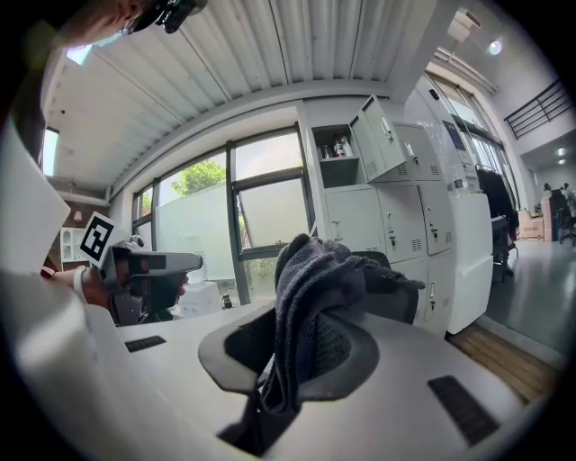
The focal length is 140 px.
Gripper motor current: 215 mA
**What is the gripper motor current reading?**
215 mA

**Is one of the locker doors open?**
Yes, an upper one is.

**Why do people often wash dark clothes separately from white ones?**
Dye from dark clothes can run and stain the white ones.

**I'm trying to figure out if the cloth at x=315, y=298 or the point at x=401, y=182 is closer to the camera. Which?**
The cloth at x=315, y=298

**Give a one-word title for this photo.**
Workspace

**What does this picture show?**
A fisheye view of a room where a dark grey cloth is held in front of the camera over a white table, with lockers and large windows behind.

